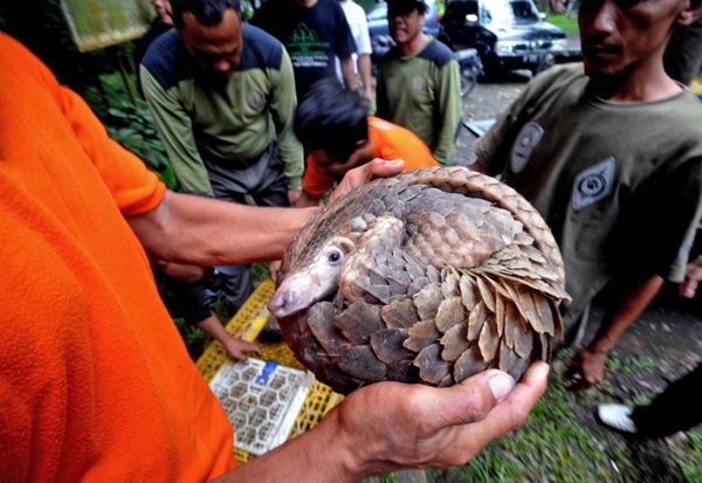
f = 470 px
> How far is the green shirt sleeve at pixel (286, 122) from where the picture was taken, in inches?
62.1 in.
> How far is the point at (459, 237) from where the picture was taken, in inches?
27.5 in.
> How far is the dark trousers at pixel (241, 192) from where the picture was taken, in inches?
64.3 in.
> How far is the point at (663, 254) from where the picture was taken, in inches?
34.5 in.
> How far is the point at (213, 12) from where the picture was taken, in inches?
47.4 in.
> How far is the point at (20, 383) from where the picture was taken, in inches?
20.6 in.
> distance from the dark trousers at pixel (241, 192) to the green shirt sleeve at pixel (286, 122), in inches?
11.3 in.
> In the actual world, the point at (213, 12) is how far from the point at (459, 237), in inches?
36.5 in.
